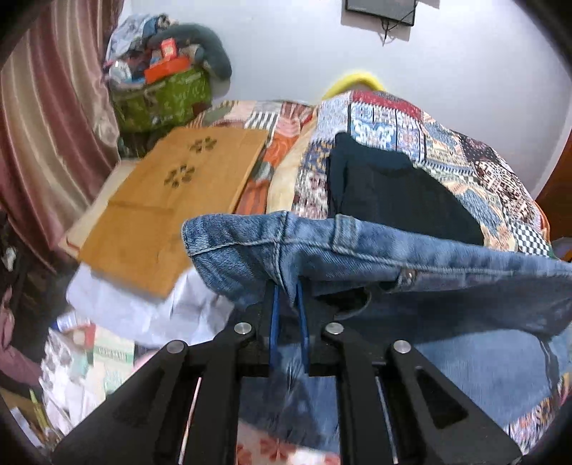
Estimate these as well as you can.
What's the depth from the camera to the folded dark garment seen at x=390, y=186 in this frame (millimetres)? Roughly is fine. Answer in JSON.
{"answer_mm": 352}
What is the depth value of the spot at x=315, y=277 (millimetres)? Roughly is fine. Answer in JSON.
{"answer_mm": 111}
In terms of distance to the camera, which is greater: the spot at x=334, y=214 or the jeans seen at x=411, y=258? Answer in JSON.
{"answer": "spot at x=334, y=214"}
